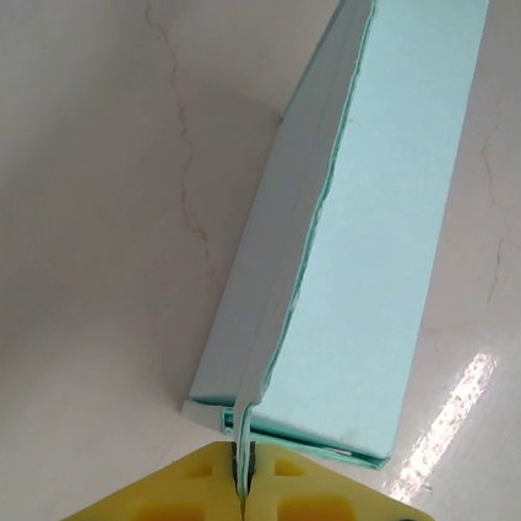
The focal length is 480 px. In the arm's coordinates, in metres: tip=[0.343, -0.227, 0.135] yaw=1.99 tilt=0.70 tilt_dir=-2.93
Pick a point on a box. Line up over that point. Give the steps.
Box: pixel (373, 245)
Where the gripper would land: (198, 439)
Error right in the image ~ 0.037 m
Error up in the image ~ 0.053 m
Image right, in the arm's axes = (cos(yaw), sin(yaw)) = (cos(1.99), sin(1.99)) = (-0.407, 0.913)
Image up, in the arm's axes = (-sin(yaw), cos(yaw)) = (-0.913, -0.407)
Move = error right * image right + error up * image up = 0.037 * (-0.407, 0.913) + 0.053 * (-0.913, -0.407) = (-0.063, 0.012) m
Goal = tip + move = (0.343, -0.227) + (-0.063, 0.012) = (0.280, -0.215) m
Length of the move = sqrt((-0.063)**2 + 0.012**2) = 0.064 m
Lined up to begin with (within 0.02 m)? 0.064 >= 0.02, so no
